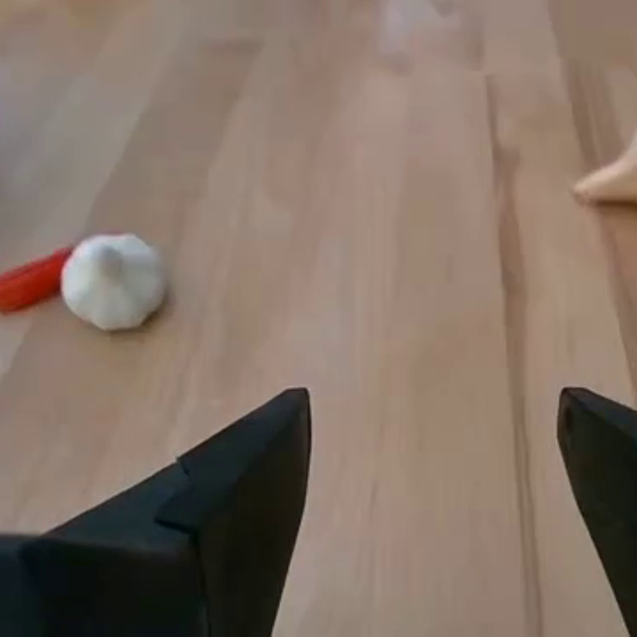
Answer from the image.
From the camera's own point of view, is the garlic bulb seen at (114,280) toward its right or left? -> left
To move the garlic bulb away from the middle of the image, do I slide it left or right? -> left
